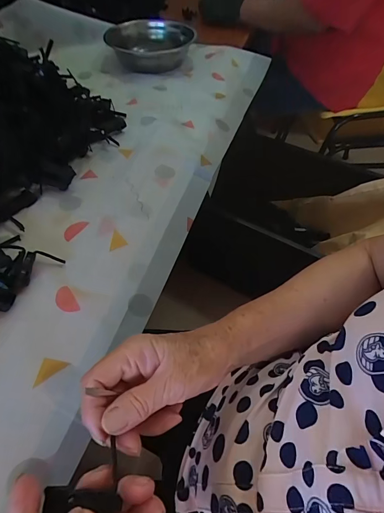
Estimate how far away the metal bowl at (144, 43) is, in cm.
82.0
